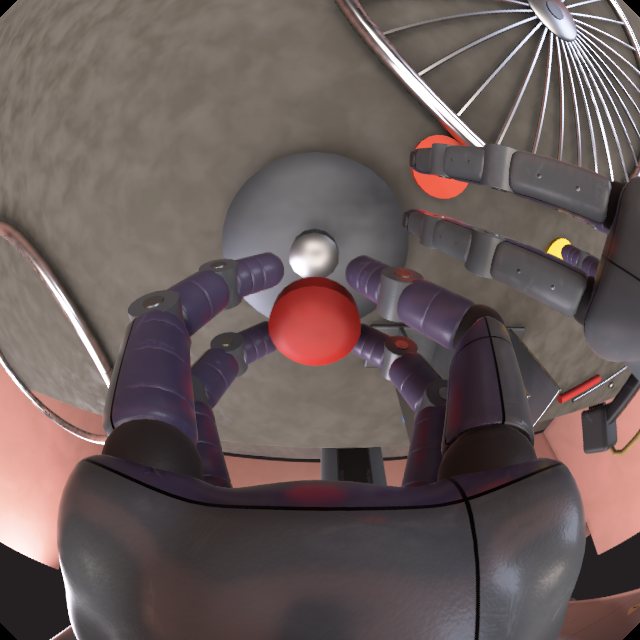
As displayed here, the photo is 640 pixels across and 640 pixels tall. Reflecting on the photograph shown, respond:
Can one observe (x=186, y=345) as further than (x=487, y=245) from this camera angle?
No

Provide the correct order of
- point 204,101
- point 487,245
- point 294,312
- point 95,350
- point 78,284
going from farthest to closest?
point 95,350, point 78,284, point 204,101, point 294,312, point 487,245

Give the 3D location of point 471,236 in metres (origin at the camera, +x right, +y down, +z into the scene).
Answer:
(0.076, -0.042, 0.114)

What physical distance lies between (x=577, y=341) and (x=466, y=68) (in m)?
0.512

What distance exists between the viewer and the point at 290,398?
403 mm

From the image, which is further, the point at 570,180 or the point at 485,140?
the point at 485,140

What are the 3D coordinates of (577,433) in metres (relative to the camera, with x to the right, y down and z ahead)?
(2.385, 1.051, 1.461)

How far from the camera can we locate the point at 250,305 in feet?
1.038

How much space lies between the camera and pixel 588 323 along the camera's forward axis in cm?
6.6

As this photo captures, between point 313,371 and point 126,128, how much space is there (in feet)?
1.336

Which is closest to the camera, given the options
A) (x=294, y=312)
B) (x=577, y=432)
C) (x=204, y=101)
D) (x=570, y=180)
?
(x=570, y=180)

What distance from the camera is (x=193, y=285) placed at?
0.318 ft

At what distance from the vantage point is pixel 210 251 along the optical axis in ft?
0.916

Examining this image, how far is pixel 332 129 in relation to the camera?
0.212 m

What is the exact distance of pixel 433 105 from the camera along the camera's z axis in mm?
177

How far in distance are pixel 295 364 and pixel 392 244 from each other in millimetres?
207

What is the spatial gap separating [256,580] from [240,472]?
2.217 metres

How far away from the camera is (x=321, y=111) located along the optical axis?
202 millimetres

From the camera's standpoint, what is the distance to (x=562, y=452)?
1.587 meters

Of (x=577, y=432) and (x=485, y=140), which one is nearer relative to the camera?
(x=485, y=140)

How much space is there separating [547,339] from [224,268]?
0.505 m

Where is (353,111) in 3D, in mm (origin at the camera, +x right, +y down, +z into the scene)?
(33, -203, 202)
